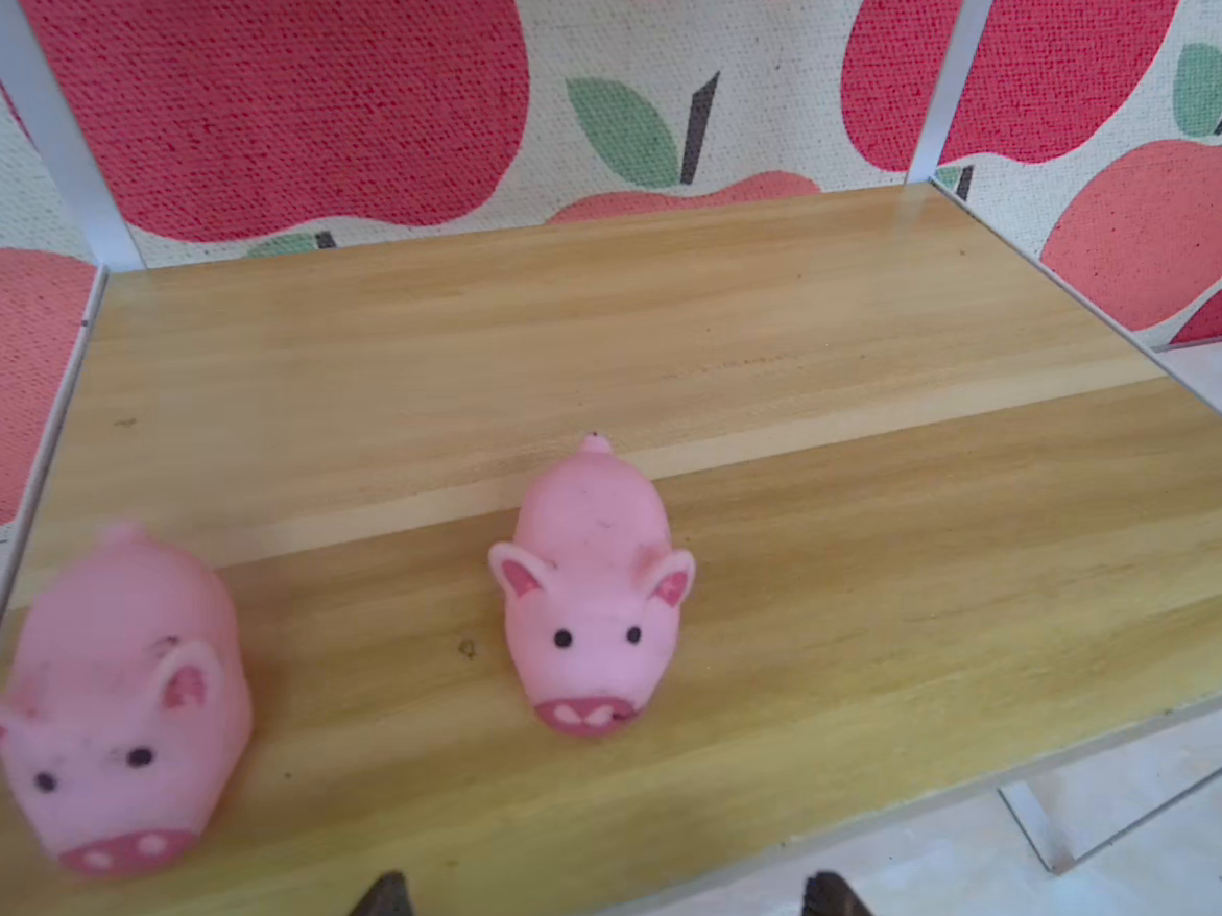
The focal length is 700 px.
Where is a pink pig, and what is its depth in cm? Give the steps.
Location: (115, 729)
Edge pixels: (31, 608), (216, 801)
Span in the image = √((216 − 31)² + (801 − 608)²) = 267 px
True span ≈ 3.9 cm
Distance = focal length × true span / span in the image = 700 × 3.9 / 267 = 10.2 cm
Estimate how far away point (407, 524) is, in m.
0.153
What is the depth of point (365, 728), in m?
0.123
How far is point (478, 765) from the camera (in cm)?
12.0
